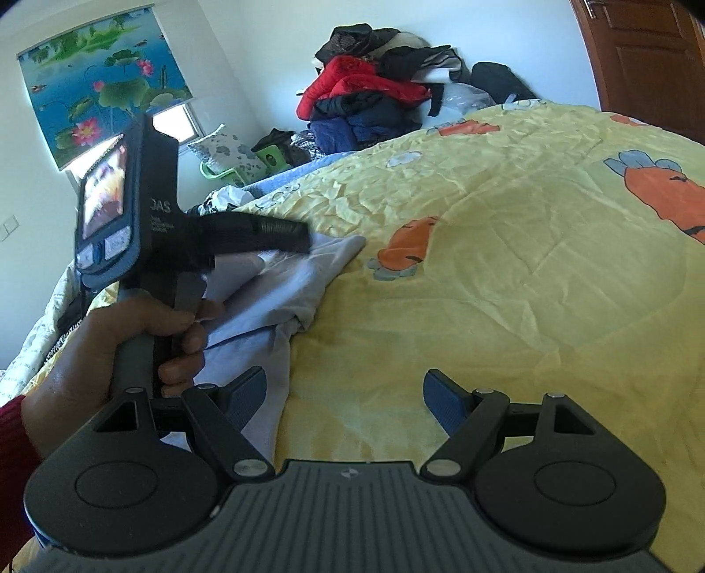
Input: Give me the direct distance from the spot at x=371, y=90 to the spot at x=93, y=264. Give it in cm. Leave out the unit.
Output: 149.8
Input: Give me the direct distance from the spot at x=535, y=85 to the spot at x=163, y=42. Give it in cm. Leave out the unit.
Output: 273.2
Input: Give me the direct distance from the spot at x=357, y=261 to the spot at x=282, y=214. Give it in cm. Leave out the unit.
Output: 30.1
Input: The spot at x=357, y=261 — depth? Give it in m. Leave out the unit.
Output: 0.294
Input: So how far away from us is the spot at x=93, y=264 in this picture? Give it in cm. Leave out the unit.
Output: 14.7
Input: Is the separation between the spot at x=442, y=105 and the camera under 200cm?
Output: yes
